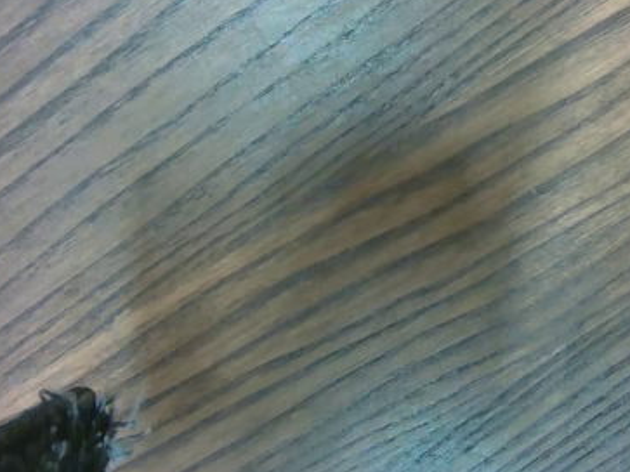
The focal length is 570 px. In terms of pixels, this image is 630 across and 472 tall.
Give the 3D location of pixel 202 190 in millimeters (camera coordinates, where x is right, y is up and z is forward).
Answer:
(-28, 12, 146)

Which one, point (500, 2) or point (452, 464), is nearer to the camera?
point (500, 2)

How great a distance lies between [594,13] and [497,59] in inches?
1.08

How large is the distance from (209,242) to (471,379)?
0.078 meters

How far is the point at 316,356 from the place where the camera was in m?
0.152

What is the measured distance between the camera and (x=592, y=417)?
0.149m

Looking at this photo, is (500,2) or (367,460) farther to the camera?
(367,460)

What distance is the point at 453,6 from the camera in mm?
134

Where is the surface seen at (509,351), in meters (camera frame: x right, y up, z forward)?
(0.053, -0.031, 0.148)

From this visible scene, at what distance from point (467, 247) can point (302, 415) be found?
63 mm

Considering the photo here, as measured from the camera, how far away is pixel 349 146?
0.142 m

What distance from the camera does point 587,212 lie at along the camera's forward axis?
0.458ft

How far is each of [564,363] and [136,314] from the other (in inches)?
4.52

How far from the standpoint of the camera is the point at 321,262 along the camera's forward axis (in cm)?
14.7

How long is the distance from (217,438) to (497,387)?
0.077 metres

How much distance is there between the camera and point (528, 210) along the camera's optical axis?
141mm

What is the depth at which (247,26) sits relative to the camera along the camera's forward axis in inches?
5.46

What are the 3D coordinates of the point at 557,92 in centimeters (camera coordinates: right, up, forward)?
(6.2, 3.6, 13.5)

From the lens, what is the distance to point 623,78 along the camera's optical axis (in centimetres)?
13.3

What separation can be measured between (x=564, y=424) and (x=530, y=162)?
74 millimetres
